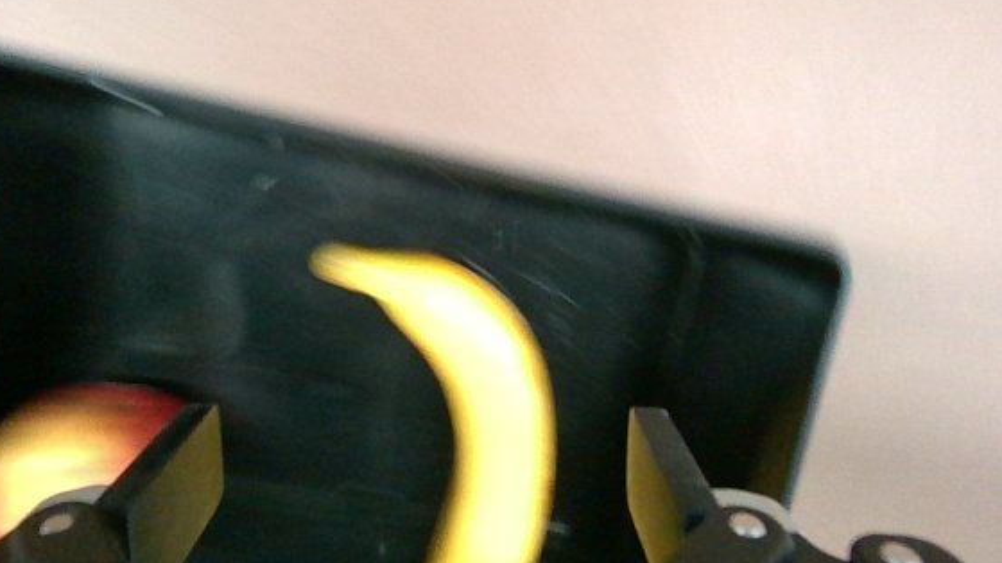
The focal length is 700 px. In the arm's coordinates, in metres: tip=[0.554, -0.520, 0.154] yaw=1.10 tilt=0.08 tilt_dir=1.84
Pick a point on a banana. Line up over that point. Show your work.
Banana: pixel (481, 346)
Where the gripper would land: (426, 314)
Gap right in the picture ≈ 0.024 m
Gap up in the picture ≈ -0.014 m
Picture right, in the arm's axes = (cos(yaw), sin(yaw)) = (cos(1.10), sin(1.10)) = (0.454, 0.891)
Picture up, in the arm's axes = (-sin(yaw), cos(yaw)) = (-0.891, 0.454)
Move = gap right × picture right + gap up × picture up = 0.024 × (0.454, 0.891) + (-0.014) × (-0.891, 0.454) = (0.023, 0.015) m
Goal = tip + move = (0.554, -0.520) + (0.023, 0.015) = (0.577, -0.505) m
Distance to move = √(0.023² + 0.015²) = 0.027 m
Lined up to begin with (within 0.02 m)? 0.027 ≥ 0.02, so no
